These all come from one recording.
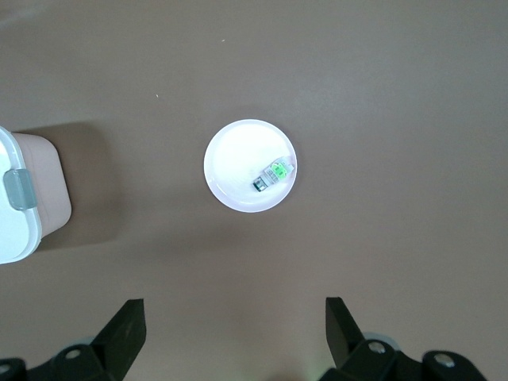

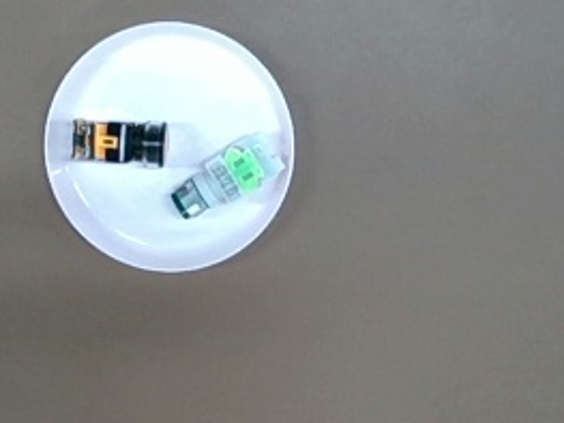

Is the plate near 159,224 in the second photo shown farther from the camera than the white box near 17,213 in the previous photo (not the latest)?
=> yep
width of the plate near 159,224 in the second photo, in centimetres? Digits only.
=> 18.6
